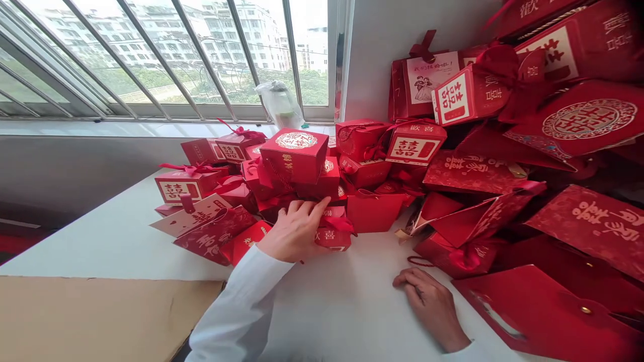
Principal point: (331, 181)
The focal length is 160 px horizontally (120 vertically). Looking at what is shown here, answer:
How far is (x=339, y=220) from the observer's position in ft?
0.838

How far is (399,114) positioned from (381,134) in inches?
4.33

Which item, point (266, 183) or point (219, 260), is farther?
point (219, 260)

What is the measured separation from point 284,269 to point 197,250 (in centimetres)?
18.9

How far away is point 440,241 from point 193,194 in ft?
1.765

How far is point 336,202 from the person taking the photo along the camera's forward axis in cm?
37.9

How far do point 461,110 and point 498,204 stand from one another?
0.627 ft

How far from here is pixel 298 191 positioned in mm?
362

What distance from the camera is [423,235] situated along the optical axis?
38.1 centimetres

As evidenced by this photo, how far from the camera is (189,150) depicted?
456 mm

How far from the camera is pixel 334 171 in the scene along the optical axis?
0.343 metres

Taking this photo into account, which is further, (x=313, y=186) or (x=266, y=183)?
(x=313, y=186)

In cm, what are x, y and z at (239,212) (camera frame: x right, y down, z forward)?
(-17.2, 7.7, 29.7)

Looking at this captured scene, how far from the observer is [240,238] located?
0.292m

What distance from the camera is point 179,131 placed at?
0.663 meters

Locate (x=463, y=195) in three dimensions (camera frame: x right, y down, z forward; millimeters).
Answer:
(332, 49, 403)

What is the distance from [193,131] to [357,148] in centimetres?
73.7

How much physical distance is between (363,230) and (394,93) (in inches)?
16.11

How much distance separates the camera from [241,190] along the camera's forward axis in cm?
38.7

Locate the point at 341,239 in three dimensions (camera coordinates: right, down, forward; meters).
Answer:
(0.015, 0.125, 0.256)
